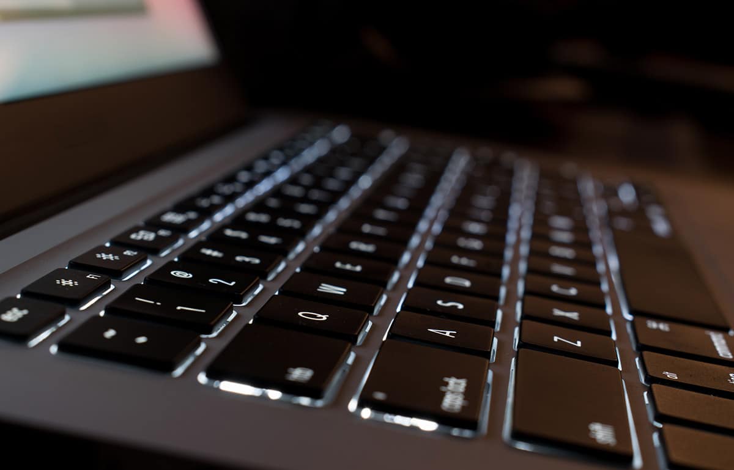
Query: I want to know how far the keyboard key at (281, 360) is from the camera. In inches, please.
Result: 3.8 inches.
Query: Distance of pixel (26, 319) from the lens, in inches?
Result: 3.8 inches.
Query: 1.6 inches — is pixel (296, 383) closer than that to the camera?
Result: No.
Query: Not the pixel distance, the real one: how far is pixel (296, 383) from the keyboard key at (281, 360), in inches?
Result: 0.2 inches.
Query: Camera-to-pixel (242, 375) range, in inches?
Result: 3.7 inches.
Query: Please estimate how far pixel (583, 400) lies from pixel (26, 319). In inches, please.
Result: 2.6 inches.
